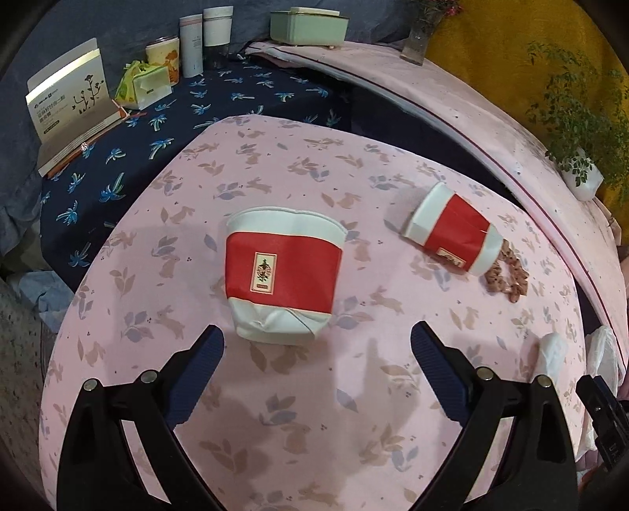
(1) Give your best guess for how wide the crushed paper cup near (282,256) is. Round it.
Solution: It measures about 7 centimeters.
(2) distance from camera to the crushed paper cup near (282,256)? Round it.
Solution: Its depth is about 16 centimeters.
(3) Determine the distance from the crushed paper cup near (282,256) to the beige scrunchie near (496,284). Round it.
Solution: 21 centimeters
